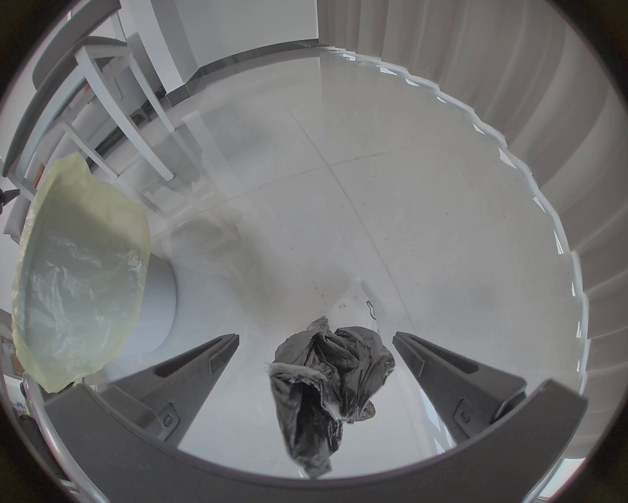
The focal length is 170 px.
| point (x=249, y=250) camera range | 23 centimeters |
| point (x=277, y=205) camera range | 25 centimeters |
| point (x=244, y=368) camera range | 18 centimeters |
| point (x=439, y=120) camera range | 33 centimeters |
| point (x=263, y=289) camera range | 21 centimeters |
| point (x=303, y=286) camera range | 21 centimeters |
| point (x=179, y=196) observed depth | 28 centimeters |
